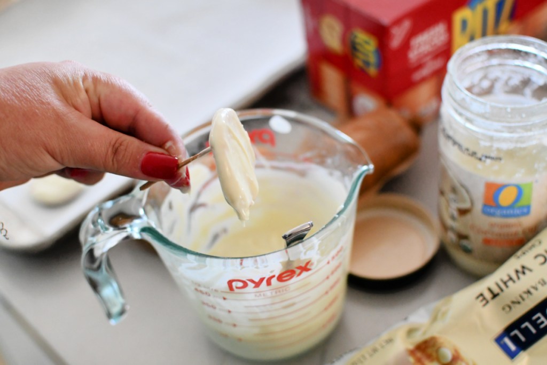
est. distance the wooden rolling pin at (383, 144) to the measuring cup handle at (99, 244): 8.9 in
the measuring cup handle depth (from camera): 19.8 in
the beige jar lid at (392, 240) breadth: 2.7 in
